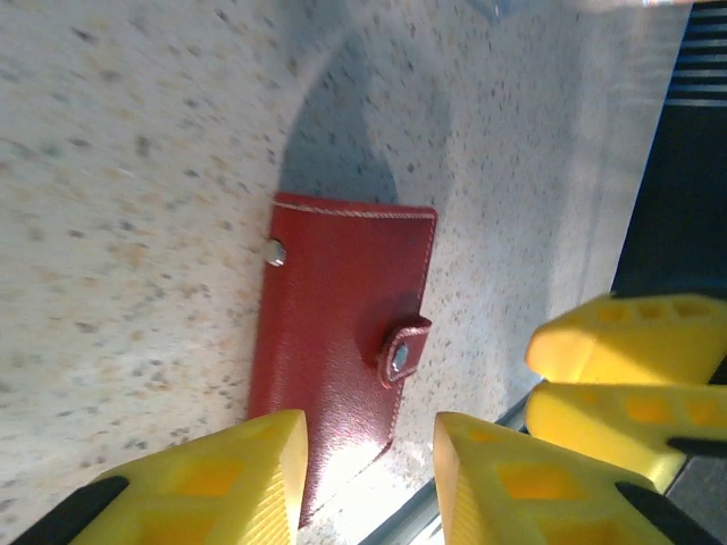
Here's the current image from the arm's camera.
The depth of the spot at pixel (565, 277) exceeds that of the spot at pixel (453, 223) by 0.194 m.
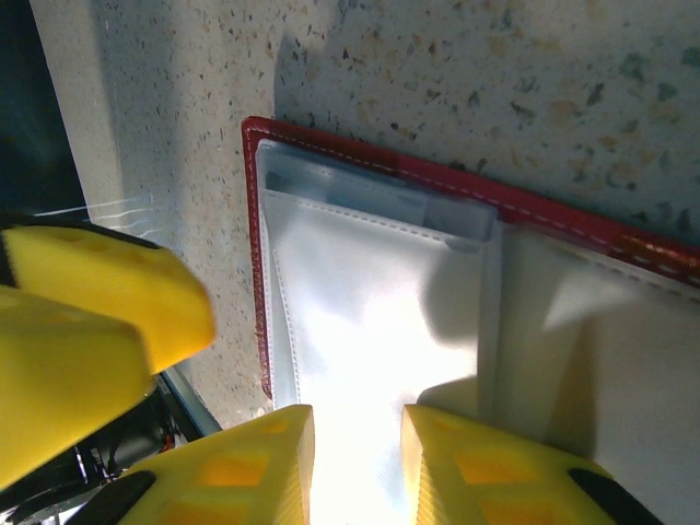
The depth of the spot at pixel (323, 397) exceeds that of the spot at pixel (352, 206) by 0.035 m.
